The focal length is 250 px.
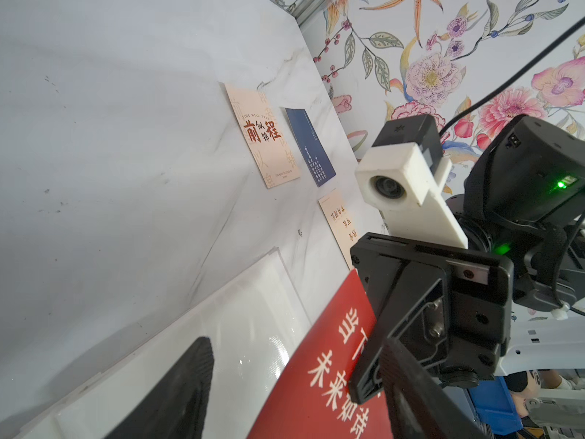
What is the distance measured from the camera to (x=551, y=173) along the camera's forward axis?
0.140 metres

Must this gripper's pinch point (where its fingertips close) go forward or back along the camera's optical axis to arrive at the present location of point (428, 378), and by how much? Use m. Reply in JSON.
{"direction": "back", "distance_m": 0.025}

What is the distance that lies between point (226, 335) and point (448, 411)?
7.71 inches

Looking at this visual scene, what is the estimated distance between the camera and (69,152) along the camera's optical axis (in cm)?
18.4

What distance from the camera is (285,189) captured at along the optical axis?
1.209 ft

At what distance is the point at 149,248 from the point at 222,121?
0.577 ft

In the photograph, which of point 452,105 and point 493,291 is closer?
point 493,291

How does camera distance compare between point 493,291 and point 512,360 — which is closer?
point 493,291

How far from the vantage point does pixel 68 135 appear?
0.187 m

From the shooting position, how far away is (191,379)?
0.260 feet

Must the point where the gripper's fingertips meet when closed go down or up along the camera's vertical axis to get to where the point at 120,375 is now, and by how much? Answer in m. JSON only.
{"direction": "down", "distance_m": 0.042}

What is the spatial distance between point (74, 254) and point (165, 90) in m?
0.176

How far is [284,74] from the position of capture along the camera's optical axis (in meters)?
0.487

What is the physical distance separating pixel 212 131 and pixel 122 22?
0.406ft

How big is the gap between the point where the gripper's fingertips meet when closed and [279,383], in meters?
0.015

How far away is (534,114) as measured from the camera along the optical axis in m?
0.499

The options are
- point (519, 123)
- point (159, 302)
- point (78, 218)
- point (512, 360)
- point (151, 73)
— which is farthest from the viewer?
point (512, 360)

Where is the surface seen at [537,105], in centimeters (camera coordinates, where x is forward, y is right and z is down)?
(49.2, 52.1, -22.6)

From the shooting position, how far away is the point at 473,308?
140mm

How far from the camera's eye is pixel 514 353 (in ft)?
1.084

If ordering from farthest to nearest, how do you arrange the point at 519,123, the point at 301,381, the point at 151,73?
the point at 151,73
the point at 519,123
the point at 301,381

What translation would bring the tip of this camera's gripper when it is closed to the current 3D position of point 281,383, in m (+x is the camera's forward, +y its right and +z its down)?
(0.001, -0.009, 0.011)

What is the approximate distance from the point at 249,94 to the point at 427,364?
377mm

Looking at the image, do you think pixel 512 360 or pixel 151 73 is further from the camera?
pixel 512 360

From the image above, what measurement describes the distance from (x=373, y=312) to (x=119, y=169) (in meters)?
0.215

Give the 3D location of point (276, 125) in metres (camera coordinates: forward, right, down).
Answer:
(0.403, -0.025, -0.144)

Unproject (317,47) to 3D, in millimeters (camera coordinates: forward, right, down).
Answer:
(699, 74, -467)
